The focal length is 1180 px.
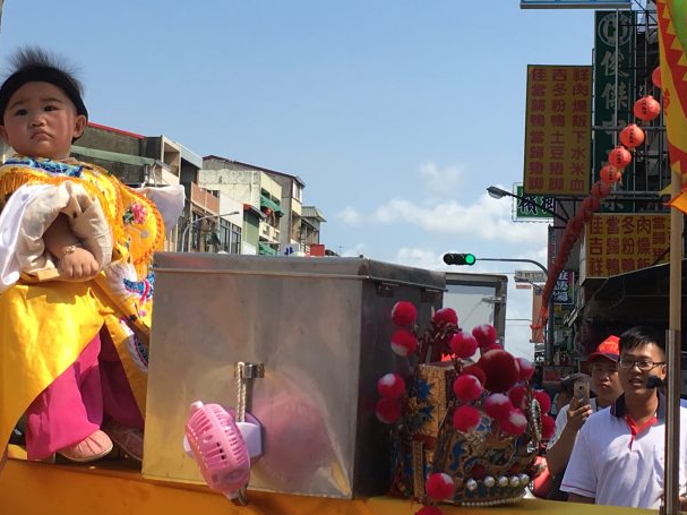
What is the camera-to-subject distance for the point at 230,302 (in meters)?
3.01

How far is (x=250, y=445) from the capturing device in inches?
114

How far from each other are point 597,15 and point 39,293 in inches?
808

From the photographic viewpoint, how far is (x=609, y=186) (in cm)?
2004

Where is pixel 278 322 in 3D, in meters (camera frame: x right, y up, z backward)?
(-0.16, -0.16, -2.95)

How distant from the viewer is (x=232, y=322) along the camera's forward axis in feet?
9.86

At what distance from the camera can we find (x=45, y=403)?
3255mm

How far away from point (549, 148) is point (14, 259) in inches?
826

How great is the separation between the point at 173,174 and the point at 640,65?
3854 cm

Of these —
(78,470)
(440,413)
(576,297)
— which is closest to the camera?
(440,413)

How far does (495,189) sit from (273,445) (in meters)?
34.0

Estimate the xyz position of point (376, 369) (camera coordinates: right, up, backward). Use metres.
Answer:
(0.08, -0.28, -2.94)

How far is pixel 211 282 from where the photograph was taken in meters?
3.03

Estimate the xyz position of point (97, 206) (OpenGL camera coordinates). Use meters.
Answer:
(-0.71, 0.15, -3.40)

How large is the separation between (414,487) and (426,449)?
0.10 meters

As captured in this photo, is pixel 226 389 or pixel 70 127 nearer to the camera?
pixel 226 389

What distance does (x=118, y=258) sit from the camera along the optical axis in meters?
3.55

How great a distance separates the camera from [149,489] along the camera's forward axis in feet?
10.5

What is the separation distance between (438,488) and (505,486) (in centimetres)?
22

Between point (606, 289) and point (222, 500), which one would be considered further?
point (606, 289)

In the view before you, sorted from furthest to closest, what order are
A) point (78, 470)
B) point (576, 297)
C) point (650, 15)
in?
1. point (576, 297)
2. point (650, 15)
3. point (78, 470)

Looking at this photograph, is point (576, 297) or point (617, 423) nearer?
point (617, 423)

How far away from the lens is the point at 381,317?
2975mm
